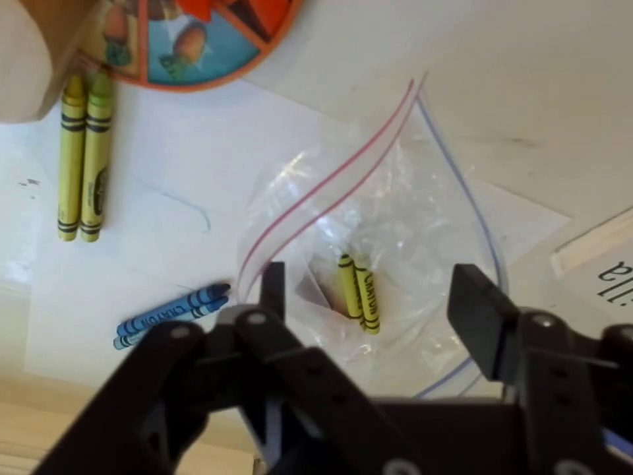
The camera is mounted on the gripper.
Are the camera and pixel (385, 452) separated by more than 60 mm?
yep

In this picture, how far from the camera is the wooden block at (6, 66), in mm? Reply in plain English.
The camera sees the wooden block at (6, 66) at a depth of 136 mm.

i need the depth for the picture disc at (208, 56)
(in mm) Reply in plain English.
In camera coordinates, the picture disc at (208, 56) has a depth of 158 mm.

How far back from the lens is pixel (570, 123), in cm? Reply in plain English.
Along the camera's viewing axis, pixel (570, 123) is 18.3 cm out.

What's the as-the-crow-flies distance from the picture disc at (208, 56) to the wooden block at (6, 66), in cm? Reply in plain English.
The segment joining the picture disc at (208, 56) and the wooden block at (6, 66) has a length of 6.0 cm.

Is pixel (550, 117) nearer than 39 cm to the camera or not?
yep

